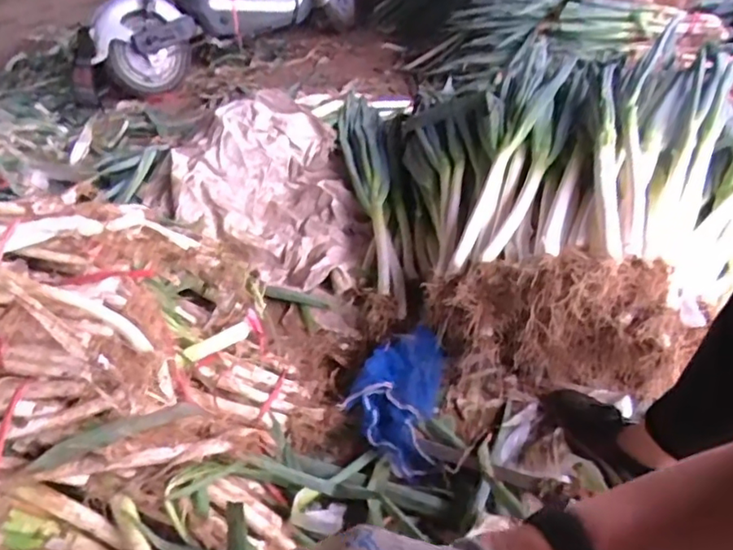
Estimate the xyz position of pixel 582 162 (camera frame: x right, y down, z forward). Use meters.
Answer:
(0.438, -0.228, 1.162)

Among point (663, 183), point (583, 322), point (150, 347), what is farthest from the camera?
point (663, 183)

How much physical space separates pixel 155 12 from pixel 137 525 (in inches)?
82.12

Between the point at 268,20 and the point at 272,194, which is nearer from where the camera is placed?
the point at 272,194

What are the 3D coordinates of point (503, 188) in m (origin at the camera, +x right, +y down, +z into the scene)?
(0.290, -0.183, 1.213)

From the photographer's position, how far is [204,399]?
912 mm

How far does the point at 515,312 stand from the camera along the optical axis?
37.97 inches

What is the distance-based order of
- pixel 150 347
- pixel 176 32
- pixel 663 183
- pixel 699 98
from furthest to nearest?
pixel 176 32, pixel 699 98, pixel 663 183, pixel 150 347

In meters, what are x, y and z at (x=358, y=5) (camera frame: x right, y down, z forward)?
(-0.036, -1.201, 2.557)

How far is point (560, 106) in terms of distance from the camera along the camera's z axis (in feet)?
4.151

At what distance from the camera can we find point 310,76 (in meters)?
2.467

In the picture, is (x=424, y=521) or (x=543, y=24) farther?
(x=543, y=24)

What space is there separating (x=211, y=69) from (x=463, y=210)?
164.5 cm

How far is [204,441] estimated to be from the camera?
74.4 cm

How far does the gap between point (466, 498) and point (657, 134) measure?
2.569 feet

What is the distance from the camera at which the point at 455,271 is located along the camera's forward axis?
105.7 centimetres

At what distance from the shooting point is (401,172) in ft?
4.698

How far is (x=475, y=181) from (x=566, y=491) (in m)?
0.723

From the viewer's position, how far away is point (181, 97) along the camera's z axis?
2277 mm

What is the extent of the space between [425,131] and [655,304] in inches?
29.28

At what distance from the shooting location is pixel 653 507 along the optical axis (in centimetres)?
32.1

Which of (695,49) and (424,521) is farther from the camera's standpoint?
(695,49)

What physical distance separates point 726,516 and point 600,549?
0.221 feet
